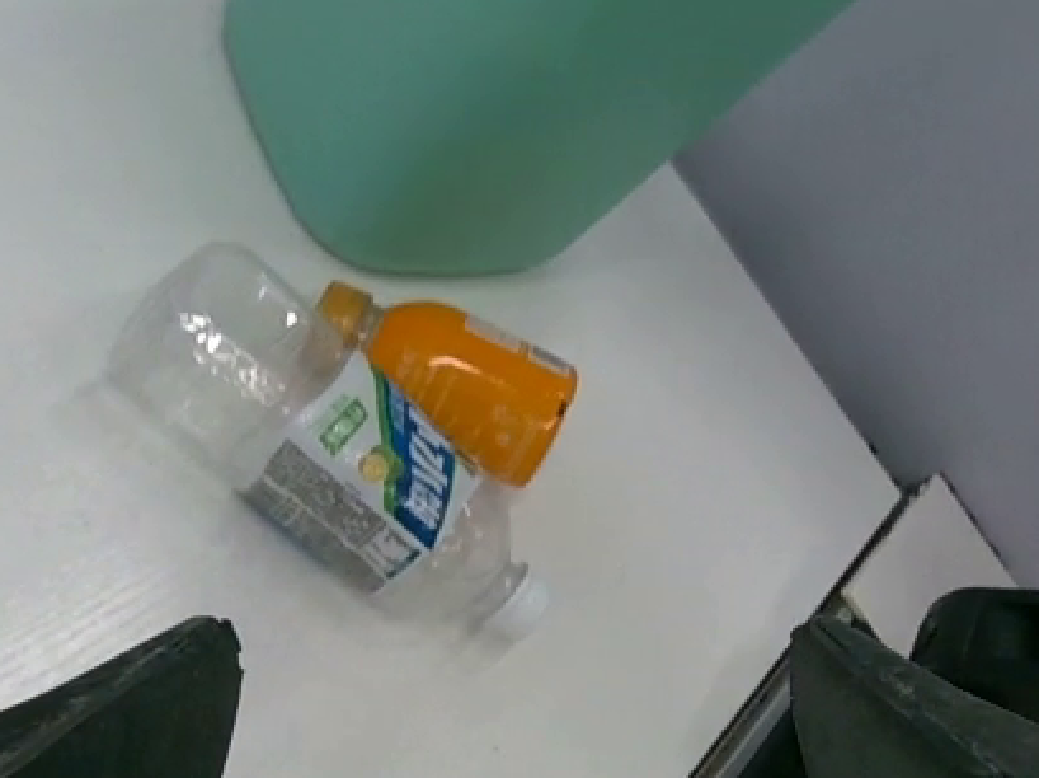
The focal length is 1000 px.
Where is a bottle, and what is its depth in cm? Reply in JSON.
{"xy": [222, 354], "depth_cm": 36.1}
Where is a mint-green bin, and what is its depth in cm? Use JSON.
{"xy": [471, 72], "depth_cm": 38.9}
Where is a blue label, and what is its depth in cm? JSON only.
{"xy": [420, 486], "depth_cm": 38.1}
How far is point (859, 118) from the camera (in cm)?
68.1
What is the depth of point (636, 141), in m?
0.445
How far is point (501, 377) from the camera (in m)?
0.429
